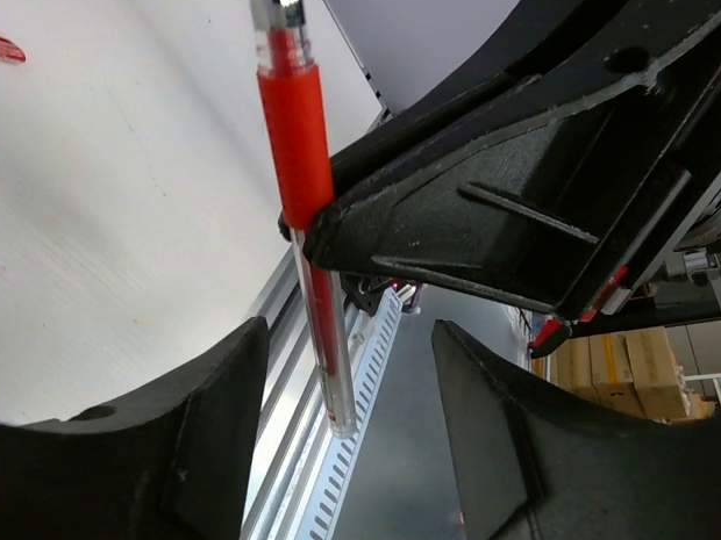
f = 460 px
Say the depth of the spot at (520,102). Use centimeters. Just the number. 10
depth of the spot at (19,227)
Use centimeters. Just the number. 24
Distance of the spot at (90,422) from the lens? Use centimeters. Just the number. 7
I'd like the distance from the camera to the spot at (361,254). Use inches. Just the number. 4
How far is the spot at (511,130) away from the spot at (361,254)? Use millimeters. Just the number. 41
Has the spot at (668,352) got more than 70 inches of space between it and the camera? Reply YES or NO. YES
